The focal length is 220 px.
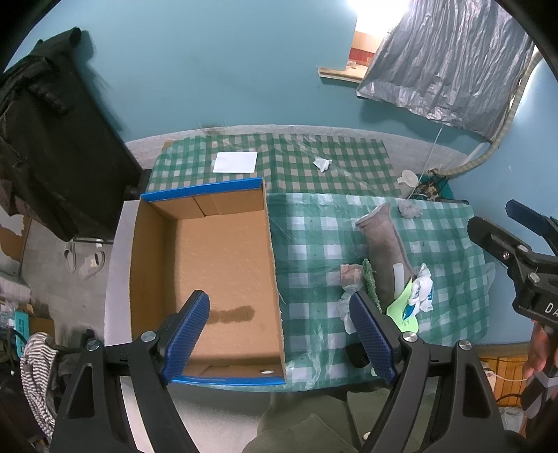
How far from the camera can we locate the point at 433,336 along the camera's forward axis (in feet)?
1.102

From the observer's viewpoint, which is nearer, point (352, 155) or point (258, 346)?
point (258, 346)

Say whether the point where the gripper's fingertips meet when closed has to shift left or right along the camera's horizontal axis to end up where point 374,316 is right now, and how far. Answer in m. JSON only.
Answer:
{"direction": "right", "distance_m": 0.045}

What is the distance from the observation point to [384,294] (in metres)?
0.350

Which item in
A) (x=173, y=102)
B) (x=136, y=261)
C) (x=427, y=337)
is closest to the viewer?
(x=136, y=261)

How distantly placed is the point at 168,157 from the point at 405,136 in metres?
1.217

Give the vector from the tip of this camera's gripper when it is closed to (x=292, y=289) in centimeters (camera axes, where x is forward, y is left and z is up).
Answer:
(24.7, -2.6, -6.3)

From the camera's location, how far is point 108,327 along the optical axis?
32.4cm

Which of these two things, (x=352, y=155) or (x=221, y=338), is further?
(x=352, y=155)

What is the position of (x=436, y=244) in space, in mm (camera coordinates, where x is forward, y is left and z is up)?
(415, -384, -23)

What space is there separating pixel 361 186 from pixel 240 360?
80.4cm

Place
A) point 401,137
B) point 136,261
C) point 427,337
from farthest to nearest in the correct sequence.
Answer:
point 401,137 → point 427,337 → point 136,261

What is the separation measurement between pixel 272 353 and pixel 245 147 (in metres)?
0.848

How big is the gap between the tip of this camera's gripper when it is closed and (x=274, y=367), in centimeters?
25.0

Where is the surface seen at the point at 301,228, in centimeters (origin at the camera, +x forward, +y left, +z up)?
(42.0, -4.6, 1.2)

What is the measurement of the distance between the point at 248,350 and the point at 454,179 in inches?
62.99

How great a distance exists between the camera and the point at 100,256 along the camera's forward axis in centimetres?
106.1

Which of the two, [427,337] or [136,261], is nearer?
[136,261]

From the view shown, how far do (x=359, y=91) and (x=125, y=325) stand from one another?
3.171ft

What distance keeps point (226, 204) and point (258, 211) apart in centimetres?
7.1

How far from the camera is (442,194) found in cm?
120.8

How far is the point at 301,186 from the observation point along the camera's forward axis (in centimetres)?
84.4

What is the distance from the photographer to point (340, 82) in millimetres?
664

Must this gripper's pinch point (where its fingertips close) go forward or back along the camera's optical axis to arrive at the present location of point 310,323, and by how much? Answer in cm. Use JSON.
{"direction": "forward", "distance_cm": 22.5}

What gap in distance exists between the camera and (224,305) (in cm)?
36.3

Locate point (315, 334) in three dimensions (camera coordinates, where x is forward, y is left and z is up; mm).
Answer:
(348, -66, -177)

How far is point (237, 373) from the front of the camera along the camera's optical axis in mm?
270
